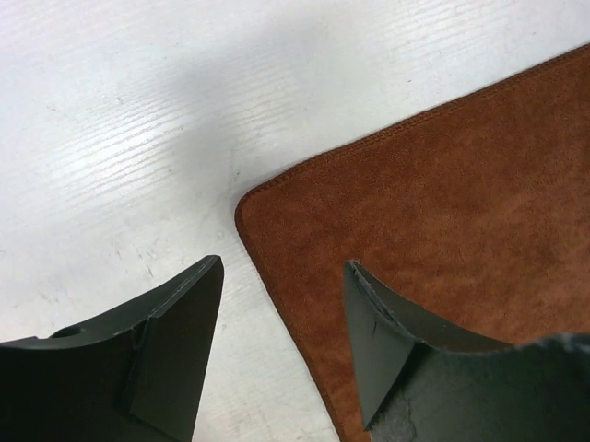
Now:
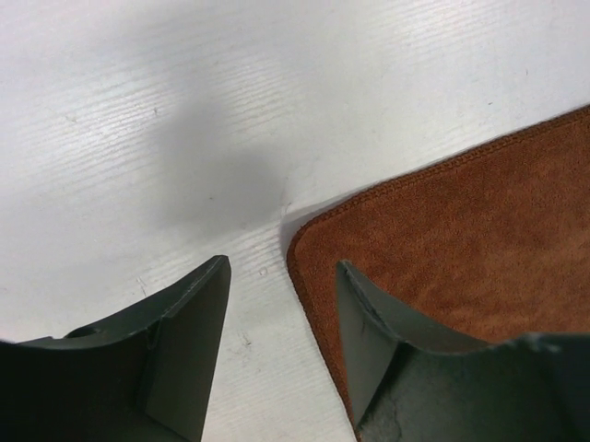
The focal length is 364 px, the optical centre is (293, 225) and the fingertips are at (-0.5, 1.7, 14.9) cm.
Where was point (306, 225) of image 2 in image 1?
[249, 193]
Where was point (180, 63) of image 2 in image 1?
[136, 59]
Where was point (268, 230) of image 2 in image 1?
[220, 199]
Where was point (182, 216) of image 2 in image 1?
[147, 187]
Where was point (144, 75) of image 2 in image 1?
[107, 71]
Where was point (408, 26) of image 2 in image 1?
[326, 18]
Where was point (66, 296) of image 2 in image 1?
[54, 257]
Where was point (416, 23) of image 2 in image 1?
[332, 16]
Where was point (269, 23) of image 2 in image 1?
[206, 24]
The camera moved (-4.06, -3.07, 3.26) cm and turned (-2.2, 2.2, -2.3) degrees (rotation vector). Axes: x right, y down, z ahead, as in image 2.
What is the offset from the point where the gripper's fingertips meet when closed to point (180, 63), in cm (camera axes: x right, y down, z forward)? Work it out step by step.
Same point in image 1: (136, 59)
Lens distortion: small
With the camera's turn undone = (136, 59) rotated by (2.2, -2.2, 2.3) degrees = (123, 32)
Parallax in x = 123 - 180 = -57 px
Pixels from centre = 123 - 293 = -170 px
Depth = (focal length × move right - pixels from centre × move ahead) / parallax = (364 × (-4.06) - (-170) × 3.26) / (-57) = (-1477.84 - (-554.2)) / (-57) = -923.64 / (-57) = 16.2 cm
Right of the camera = (x - centre x) × depth / focal length = (180 - 293) × 16.2 / 364 = -5.0 cm
Down from the camera = (y - centre y) × depth / focal length = (63 - 225) × 16.2 / 364 = -7.2 cm
Offset = (right, down, depth) - fingertips = (-5.0, -7.2, 16.2) - (-0.5, 1.7, 14.9) = (-4.5, -8.9, 1.3) cm
Between the fingers? no
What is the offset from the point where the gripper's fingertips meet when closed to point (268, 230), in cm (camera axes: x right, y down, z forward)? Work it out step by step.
Same point in image 1: (220, 199)
Lens distortion: small
With the camera's turn undone = (220, 199) rotated by (2.2, -2.2, 2.3) degrees = (206, 181)
Parallax in x = 206 - 268 = -62 px
Pixels from centre = 206 - 293 = -87 px
Depth = (focal length × move right - pixels from centre × move ahead) / parallax = (364 × (-4.06) - (-87) × 3.26) / (-62) = (-1477.84 - (-283.62)) / (-62) = -1194.22 / (-62) = 19.3 cm
Right of the camera = (x - centre x) × depth / focal length = (268 - 293) × 19.3 / 364 = -1.3 cm
Down from the camera = (y - centre y) × depth / focal length = (230 - 225) × 19.3 / 364 = 0.3 cm
Offset = (right, down, depth) - fingertips = (-1.3, 0.3, 19.3) - (-0.5, 1.7, 14.9) = (-0.8, -1.4, 4.4) cm
Between the fingers? no
